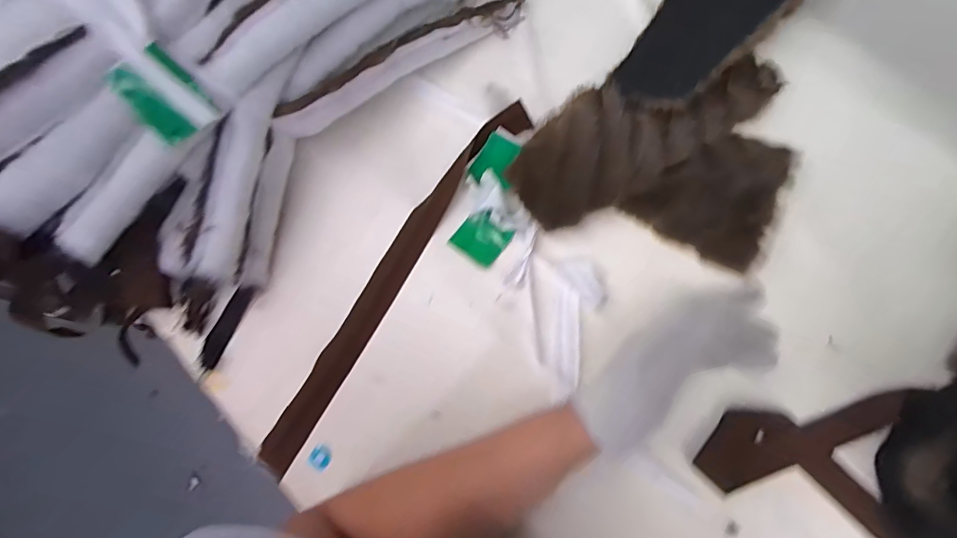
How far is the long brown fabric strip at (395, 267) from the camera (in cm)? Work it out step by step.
Opposite edges: (521, 100), (265, 461)
Actual size ≈ 39.8 cm
Size in the image = sqrt((521 - 265)^2 + (461 - 100)^2) = 443 px
Focal length ≈ 470 px
Distance from the camera = focal length * actual size / size in the image = 470 * 39.8 / 443 = 42.2 cm
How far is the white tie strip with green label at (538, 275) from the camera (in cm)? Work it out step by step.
Opposite edges: (498, 128), (565, 393)
Actual size ≈ 23.5 cm
Size in the image = sqrt((565 - 498)^2 + (393 - 128)^2) = 273 px
Distance from the camera = focal length * actual size / size in the image = 470 * 23.5 / 273 = 40.5 cm
